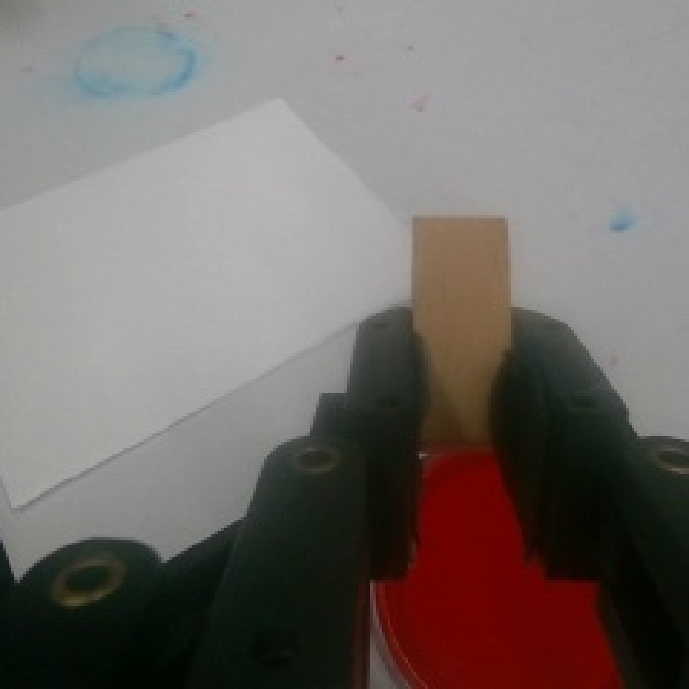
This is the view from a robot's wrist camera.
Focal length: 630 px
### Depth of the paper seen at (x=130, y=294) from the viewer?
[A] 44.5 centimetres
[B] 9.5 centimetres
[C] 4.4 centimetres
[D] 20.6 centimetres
[D] 20.6 centimetres

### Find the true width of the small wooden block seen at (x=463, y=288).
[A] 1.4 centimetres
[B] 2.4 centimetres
[A] 1.4 centimetres

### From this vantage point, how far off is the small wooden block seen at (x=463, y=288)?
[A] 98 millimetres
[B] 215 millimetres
[A] 98 millimetres

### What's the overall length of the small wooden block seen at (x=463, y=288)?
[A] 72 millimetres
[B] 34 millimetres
[B] 34 millimetres

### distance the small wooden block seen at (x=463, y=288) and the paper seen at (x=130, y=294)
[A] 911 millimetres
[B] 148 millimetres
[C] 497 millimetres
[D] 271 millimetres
[B] 148 millimetres

